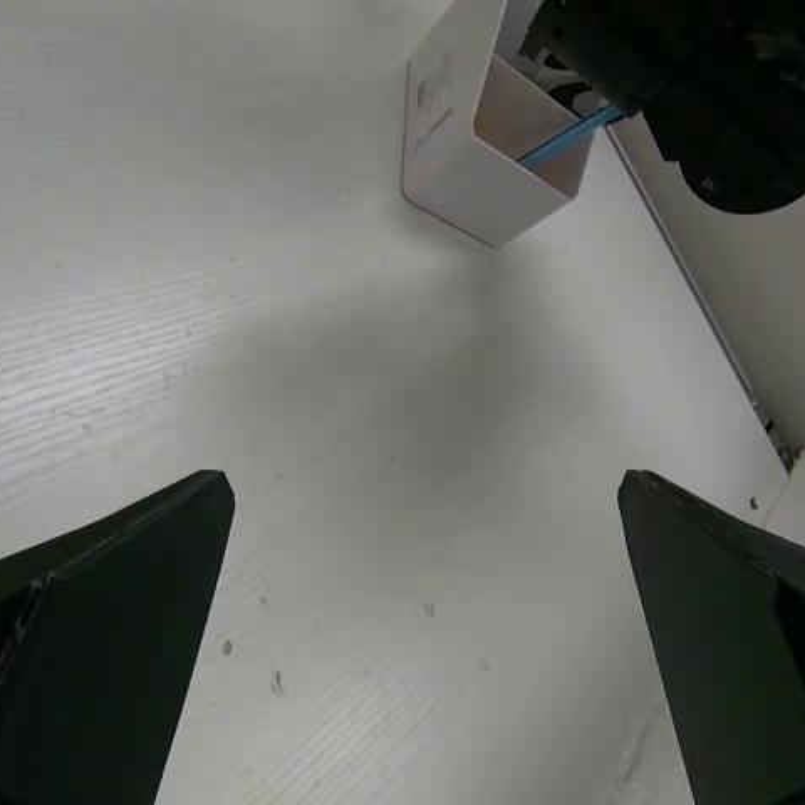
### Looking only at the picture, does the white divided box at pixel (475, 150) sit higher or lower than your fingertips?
Higher.

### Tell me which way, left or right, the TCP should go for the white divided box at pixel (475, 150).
Right.

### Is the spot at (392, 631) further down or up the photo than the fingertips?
Down.

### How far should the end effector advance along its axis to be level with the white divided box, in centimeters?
Approximately 28.6 centimetres.

